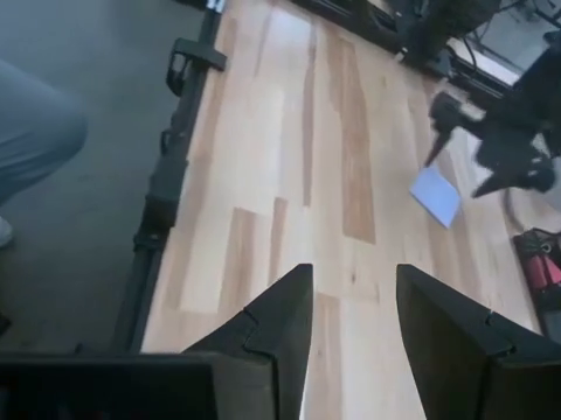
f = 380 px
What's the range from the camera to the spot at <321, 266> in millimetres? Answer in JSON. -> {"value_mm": 402}
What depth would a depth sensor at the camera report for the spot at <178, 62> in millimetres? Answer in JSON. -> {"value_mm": 477}
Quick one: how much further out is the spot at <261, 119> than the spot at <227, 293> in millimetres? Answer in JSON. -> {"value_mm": 118}
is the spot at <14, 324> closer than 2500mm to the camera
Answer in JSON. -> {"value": true}
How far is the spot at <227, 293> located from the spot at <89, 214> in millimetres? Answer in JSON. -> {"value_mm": 1005}
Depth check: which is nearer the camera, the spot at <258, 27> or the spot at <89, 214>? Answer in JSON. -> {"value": "spot at <258, 27>"}
